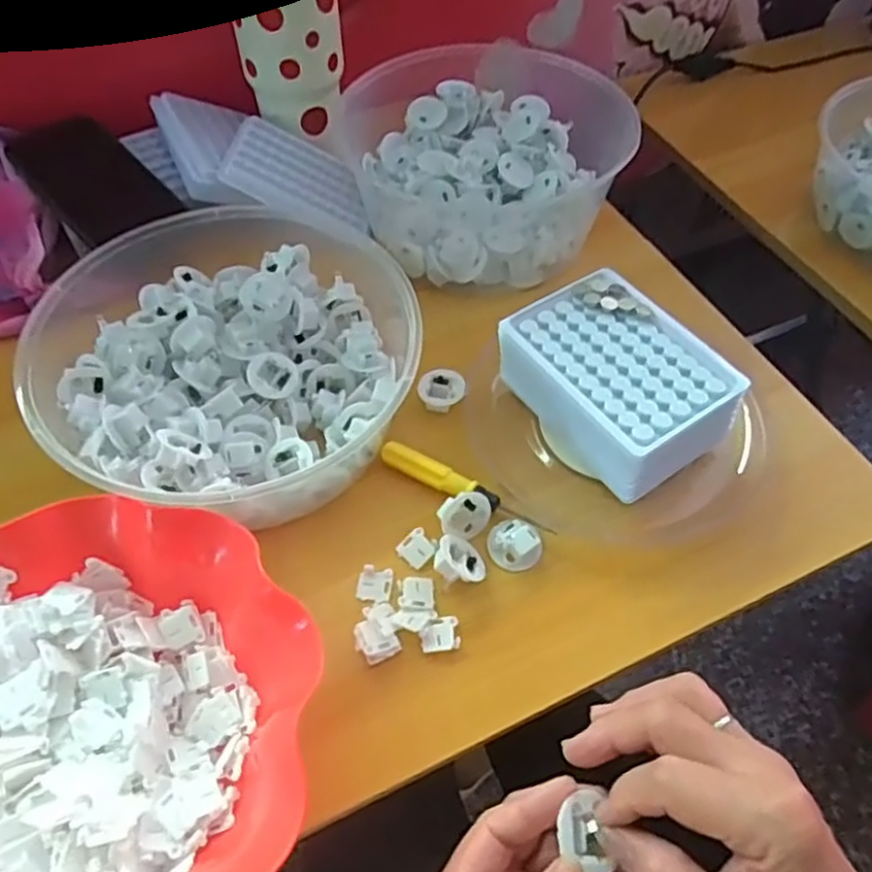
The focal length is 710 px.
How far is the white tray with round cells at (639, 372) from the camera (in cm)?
46.0
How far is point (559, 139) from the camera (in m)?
0.536
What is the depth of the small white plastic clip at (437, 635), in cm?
39.2
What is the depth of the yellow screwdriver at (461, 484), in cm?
44.3
